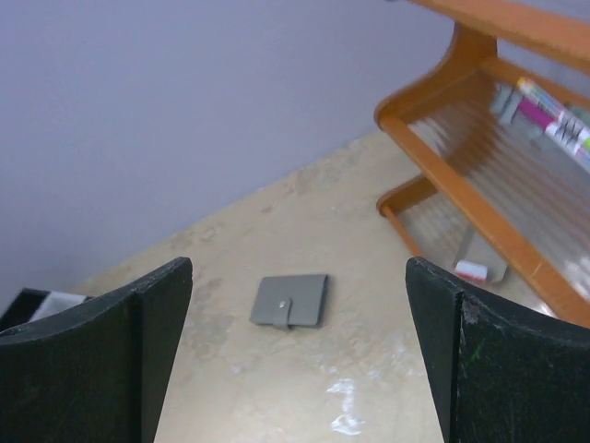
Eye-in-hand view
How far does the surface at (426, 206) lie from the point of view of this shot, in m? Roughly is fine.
0.51 metres.
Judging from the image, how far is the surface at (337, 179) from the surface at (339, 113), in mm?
123 millimetres.
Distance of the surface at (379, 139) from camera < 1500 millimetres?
Yes.
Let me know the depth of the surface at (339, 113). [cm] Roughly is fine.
65 centimetres.
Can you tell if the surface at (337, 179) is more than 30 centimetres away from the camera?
Yes.
